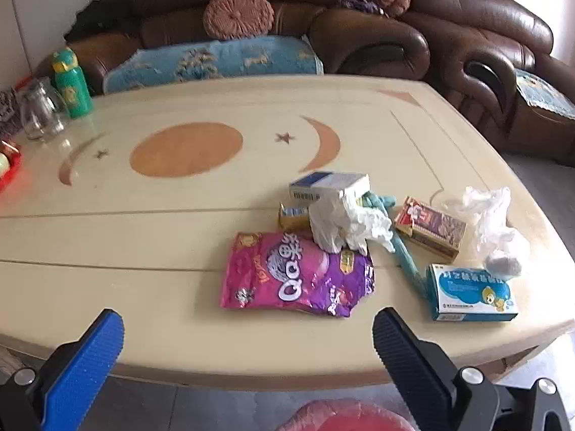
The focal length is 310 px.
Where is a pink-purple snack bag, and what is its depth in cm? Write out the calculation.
Position in the image: (295, 280)
Endpoints: (225, 267), (375, 280)
Size in the image = sqrt((375 - 225)**2 + (280 - 267)**2) = 151 px
Real size ~ 15.9 cm
Depth = focal length * real size / size in the image = 310 * 15.9 / 151 = 32.6 cm
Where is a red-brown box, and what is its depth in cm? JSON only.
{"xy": [429, 229], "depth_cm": 32.9}
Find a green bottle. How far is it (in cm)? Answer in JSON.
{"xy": [71, 84], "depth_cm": 67.9}
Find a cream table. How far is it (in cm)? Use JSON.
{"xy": [160, 247], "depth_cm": 37.5}
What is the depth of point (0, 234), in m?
0.423
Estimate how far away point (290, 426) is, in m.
0.368
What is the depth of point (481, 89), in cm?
102.4
